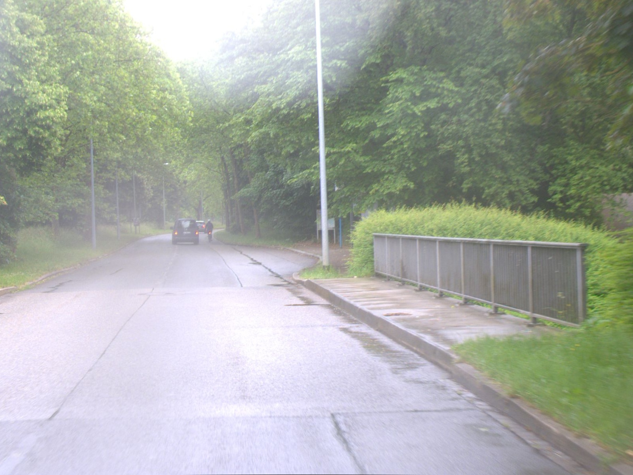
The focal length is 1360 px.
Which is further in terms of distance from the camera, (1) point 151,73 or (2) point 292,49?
(1) point 151,73

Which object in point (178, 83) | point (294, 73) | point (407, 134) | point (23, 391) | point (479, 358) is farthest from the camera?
point (178, 83)

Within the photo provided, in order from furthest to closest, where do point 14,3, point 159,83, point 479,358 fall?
point 159,83 > point 14,3 > point 479,358

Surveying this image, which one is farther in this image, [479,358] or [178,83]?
[178,83]

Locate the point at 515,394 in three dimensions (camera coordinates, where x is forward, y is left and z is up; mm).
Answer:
(10538, -1541, -1205)

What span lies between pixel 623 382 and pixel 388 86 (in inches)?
1133

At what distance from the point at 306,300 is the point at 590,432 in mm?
17543

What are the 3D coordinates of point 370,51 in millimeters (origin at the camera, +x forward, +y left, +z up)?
(37818, -1513, 5142)

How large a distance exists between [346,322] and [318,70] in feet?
60.3

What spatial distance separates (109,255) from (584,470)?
54003mm

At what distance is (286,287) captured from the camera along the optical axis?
30873 mm

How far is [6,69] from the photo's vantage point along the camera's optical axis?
138ft

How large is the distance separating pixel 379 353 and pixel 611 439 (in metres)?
7.10

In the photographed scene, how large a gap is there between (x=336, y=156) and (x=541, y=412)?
975 inches

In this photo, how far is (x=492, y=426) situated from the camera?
998 centimetres

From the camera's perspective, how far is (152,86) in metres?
52.2

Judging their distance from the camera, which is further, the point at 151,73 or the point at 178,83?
the point at 178,83

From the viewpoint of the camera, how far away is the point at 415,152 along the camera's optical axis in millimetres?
36555

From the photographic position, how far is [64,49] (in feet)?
153

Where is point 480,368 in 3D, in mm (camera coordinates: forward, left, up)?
(12674, -1534, -1214)

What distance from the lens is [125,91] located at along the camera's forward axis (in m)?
51.1

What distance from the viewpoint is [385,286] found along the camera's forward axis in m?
26.0

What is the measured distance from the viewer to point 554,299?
15.8 metres
